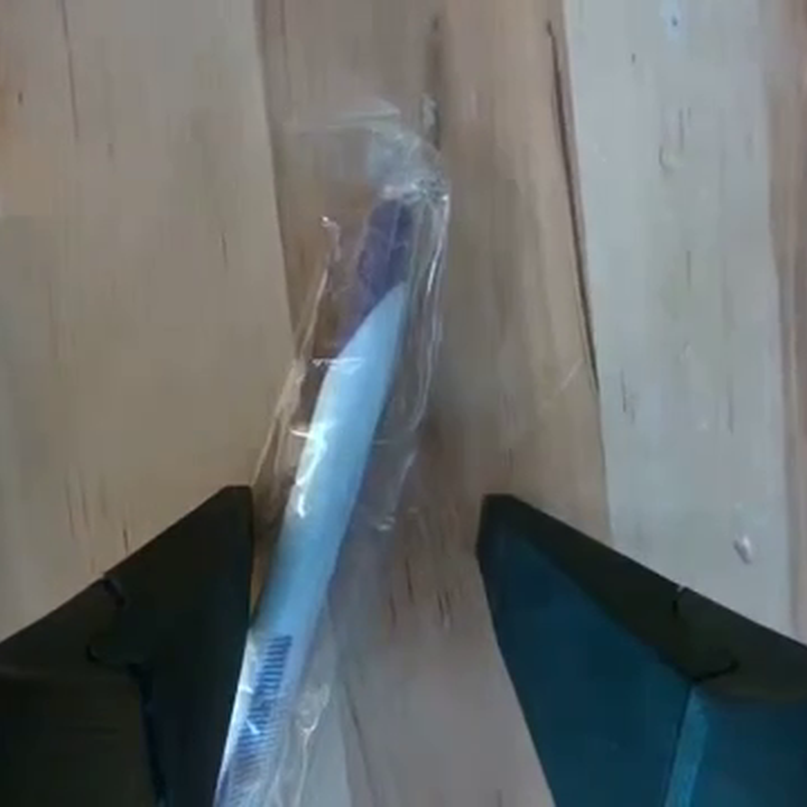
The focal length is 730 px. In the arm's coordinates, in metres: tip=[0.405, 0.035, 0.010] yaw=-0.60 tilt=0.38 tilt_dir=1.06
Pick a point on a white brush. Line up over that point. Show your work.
White brush: pixel (332, 460)
Spot straight below the gripper: (371, 536)
Gap right in the image ≈ -0.006 m
Gap up in the image ≈ 0.012 m
Image right, in the arm's axes = (cos(yaw), sin(yaw)) = (cos(-0.60), sin(-0.60)) = (0.825, -0.565)
Image up, in the arm's axes = (-sin(yaw), cos(yaw)) = (0.565, 0.825)
Move = gap right × image right + gap up × image up = -0.006 × (0.825, -0.565) + 0.012 × (0.565, 0.825) = (0.002, 0.013) m
New position = tip + move = (0.405, 0.035) + (0.002, 0.013) = (0.407, 0.048) m
Distance to move = √(0.002² + 0.013²) = 0.013 m
Already lined up (within 0.02 m)? 0.013 < 0.02, so yes
